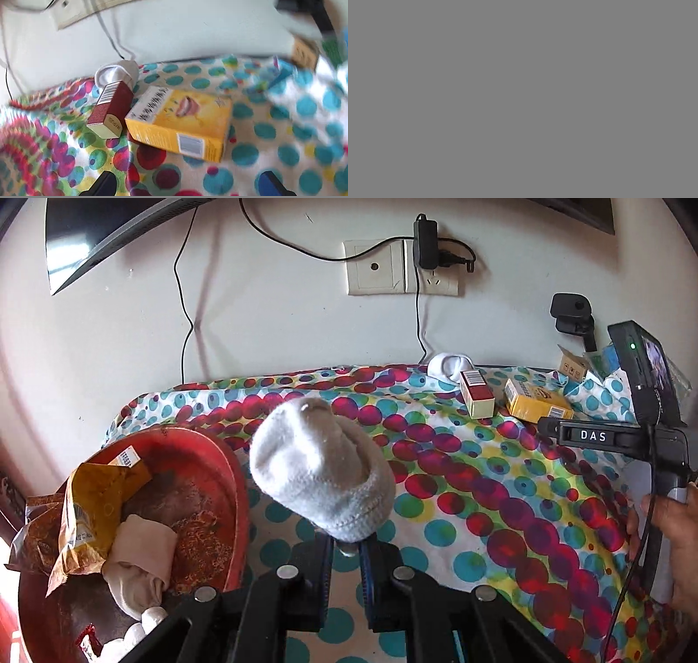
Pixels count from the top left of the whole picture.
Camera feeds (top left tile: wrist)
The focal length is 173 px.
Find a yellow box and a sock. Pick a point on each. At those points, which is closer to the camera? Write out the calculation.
Yellow box: pixel (182, 123), depth: about 13.5 cm
Sock: pixel (116, 72), depth: about 20.0 cm
Depths: 13.5 < 20.0
Closer to the camera: yellow box
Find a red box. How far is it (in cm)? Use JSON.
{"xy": [111, 110], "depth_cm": 16.9}
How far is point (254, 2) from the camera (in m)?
0.207
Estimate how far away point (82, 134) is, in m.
0.186
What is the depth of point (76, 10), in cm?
20.2
